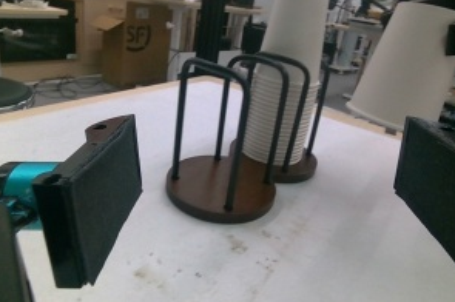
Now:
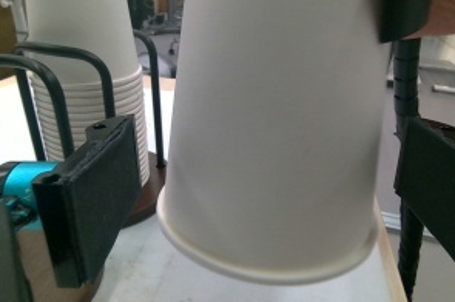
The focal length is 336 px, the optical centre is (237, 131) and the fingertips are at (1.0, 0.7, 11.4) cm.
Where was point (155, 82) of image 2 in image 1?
[322, 97]
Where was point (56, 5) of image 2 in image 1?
[287, 30]
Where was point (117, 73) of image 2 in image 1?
[310, 80]
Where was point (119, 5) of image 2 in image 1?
[321, 35]
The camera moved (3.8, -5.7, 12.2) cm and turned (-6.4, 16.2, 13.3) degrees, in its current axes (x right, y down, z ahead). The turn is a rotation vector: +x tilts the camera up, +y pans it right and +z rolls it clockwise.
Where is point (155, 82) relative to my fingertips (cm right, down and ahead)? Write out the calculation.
Match in image 1: (322, 97)
Lens distortion: small
Corrected for the turn = (322, 97) rotated by (6.4, -16.2, -13.3) degrees = (212, 52)
Disparity in x = 212 − 155 = 57 px
Pixels from centre = 212 − 237 = -25 px
Depth = (focal length × move right − pixels from centre × move ahead) ÷ disparity = (336 × 3.8 − (-25) × 12.2) ÷ 57 = (1276.8 − (-305)) ÷ 57 = 1581.8 ÷ 57 = 27.8 cm
Right of the camera = (x − centre x) × depth ÷ focal length = (155 − 237) × 27.8 ÷ 336 = -6.8 cm
Down from the camera = (y − centre y) × depth ÷ focal length = (82 − 131) × 27.8 ÷ 336 = -4.1 cm
From the fingertips = (right, down, depth) − fingertips = (-6.8, -4.1, 27.8) − (1.0, 0.7, 11.4) = (-7.8, -4.8, 16.4) cm
Would closing now pinch that exact spot? no
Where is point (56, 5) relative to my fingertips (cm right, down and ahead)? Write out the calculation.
Match in image 1: (287, 30)
Lens distortion: small
Corrected for the turn = (287, 30) rotated by (6.4, -16.2, -13.3) degrees = (162, -12)
Disparity in x = 162 − 56 = 106 px
Pixels from centre = 162 − 237 = -75 px
Depth = (focal length × move right − pixels from centre × move ahead) ÷ disparity = (336 × 3.8 − (-75) × 12.2) ÷ 106 = (1276.8 − (-915)) ÷ 106 = 2191.8 ÷ 106 = 20.7 cm
Right of the camera ≈ -11.3 cm
Down from the camera ≈ -7.9 cm
From the fingertips = (right, down, depth) − fingertips = (-11.3, -7.9, 20.7) − (1.0, 0.7, 11.4) = (-12.3, -8.6, 9.3) cm
Would closing now pinch that exact spot? no
